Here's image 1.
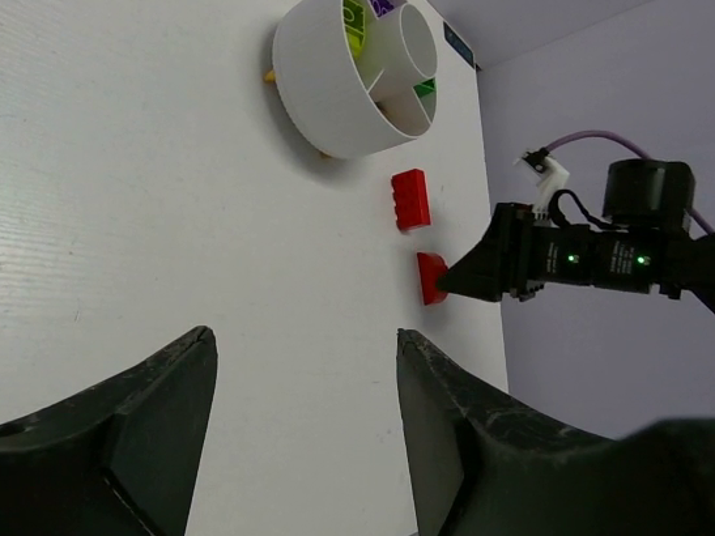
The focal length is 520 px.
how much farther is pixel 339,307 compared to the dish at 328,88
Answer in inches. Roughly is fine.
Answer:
3
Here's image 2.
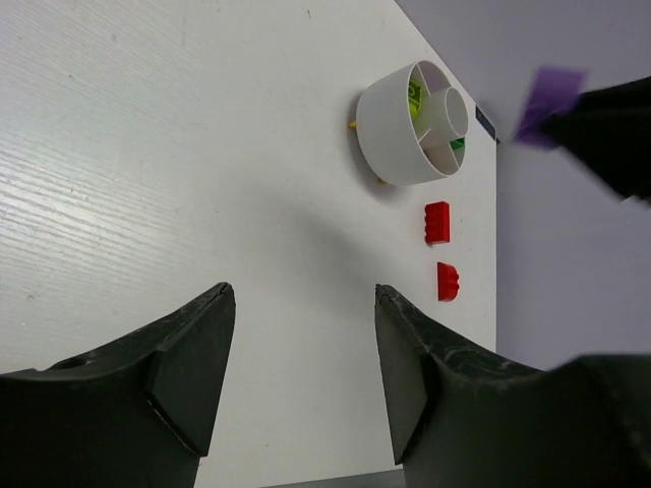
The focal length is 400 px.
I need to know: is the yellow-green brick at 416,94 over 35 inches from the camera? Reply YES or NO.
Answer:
NO
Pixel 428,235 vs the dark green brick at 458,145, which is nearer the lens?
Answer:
dark green brick at 458,145
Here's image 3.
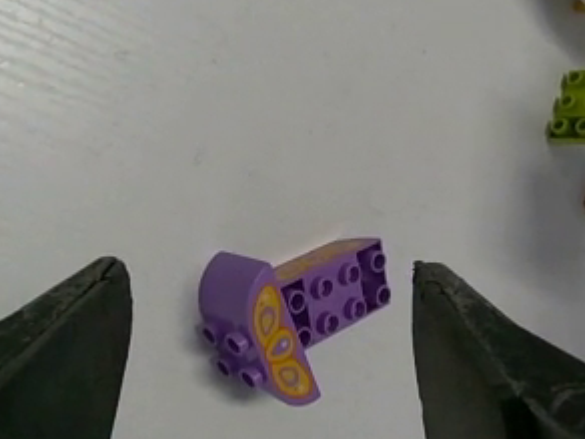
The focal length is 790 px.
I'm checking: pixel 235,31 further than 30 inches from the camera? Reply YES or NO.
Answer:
NO
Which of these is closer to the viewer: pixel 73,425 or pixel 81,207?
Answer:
pixel 73,425
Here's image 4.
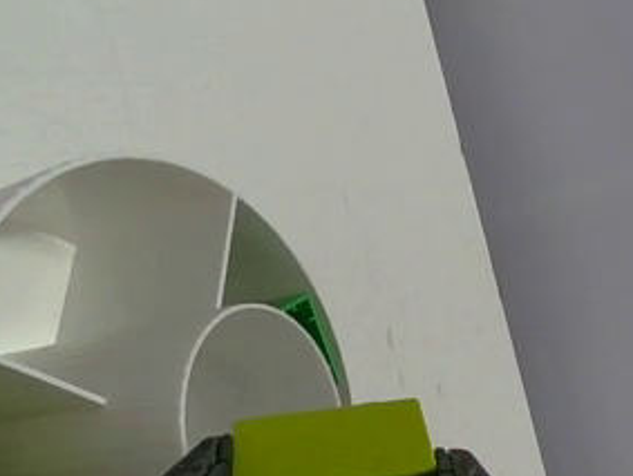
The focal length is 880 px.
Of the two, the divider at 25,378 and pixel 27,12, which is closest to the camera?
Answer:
divider at 25,378
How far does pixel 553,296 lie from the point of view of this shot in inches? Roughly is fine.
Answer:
26
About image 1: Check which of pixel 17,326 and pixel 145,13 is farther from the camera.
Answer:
pixel 145,13
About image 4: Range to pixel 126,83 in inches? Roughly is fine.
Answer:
15
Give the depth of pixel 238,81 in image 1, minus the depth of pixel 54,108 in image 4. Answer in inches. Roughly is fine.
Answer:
3
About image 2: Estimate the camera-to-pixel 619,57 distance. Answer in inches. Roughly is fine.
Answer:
27
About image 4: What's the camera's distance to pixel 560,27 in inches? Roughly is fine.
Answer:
25
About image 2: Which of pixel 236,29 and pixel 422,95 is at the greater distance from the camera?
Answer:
pixel 422,95
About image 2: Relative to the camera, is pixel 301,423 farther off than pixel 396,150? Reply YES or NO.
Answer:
NO
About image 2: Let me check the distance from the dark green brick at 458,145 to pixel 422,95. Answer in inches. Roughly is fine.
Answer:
3
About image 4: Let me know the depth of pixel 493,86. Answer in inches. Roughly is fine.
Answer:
26
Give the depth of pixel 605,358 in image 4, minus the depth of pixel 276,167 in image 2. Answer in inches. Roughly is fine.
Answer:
9
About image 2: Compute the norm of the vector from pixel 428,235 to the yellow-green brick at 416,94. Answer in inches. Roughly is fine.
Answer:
9
